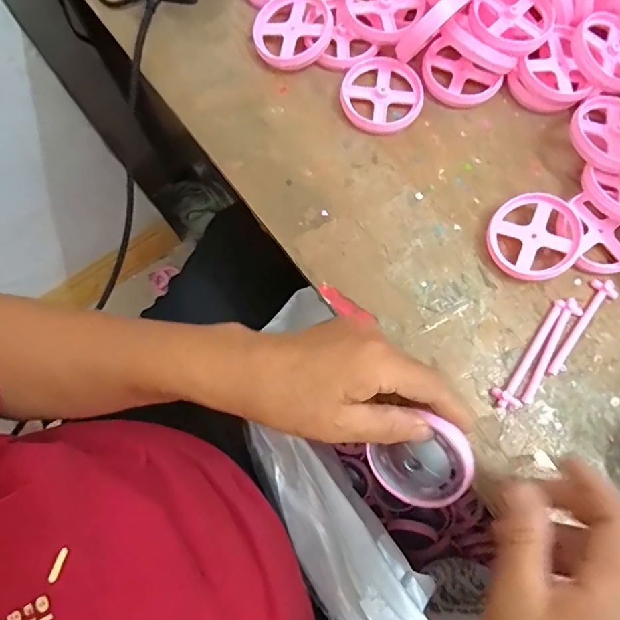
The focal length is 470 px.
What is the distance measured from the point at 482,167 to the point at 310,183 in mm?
136

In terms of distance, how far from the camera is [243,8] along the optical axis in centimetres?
40.9

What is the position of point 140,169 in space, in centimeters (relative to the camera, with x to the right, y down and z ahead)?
(-36.4, -30.2, 105.7)

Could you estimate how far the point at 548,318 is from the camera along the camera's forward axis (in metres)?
0.329

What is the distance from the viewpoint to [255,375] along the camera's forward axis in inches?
9.13

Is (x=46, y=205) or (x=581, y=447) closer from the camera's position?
(x=581, y=447)

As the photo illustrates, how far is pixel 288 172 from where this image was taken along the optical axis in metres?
0.368

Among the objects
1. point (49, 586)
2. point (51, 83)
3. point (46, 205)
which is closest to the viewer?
point (49, 586)

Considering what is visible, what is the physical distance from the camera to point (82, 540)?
0.243 m

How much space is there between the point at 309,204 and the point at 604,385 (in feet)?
0.818

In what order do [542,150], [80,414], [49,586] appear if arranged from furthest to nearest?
1. [542,150]
2. [80,414]
3. [49,586]

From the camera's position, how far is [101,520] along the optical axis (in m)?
0.257

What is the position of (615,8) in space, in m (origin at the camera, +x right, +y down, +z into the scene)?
(0.241, -0.236, 0.366)

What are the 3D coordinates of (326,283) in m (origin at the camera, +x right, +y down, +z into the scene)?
(0.012, -0.019, 0.343)

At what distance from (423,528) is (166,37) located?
0.583 m

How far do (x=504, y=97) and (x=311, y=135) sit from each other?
0.163m

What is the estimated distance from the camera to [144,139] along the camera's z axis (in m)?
1.020

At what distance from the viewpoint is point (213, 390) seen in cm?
24.1

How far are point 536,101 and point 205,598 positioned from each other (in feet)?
1.401

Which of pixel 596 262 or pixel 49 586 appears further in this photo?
pixel 596 262

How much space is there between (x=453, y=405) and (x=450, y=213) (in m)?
0.167

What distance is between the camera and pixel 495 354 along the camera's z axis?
32.4cm

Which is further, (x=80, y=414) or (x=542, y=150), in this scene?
(x=542, y=150)
